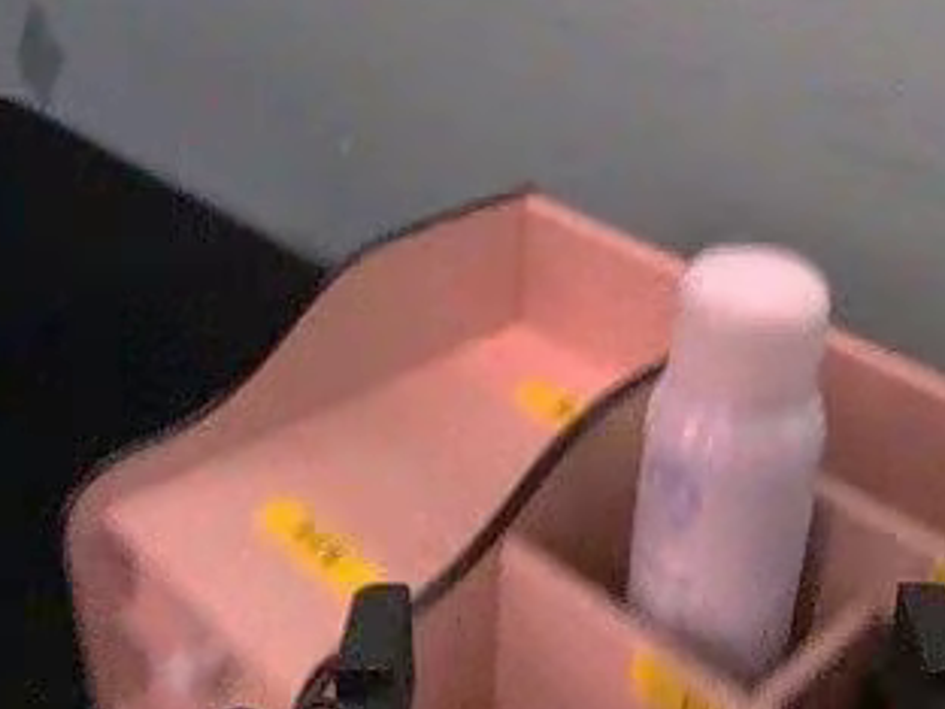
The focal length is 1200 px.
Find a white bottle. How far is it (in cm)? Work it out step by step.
Position in the image: (722, 516)
Edges: (700, 652), (762, 251)
Size in pixels = √((762 − 700)² + (652 − 251)²) = 406 px
Physical size ≈ 10.3 cm
Depth = focal length × physical size ÷ size in pixels = 1200 × 10.3 ÷ 406 = 30.4 cm
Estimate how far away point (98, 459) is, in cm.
50.9
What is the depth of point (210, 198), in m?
0.750
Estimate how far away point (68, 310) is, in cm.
61.7
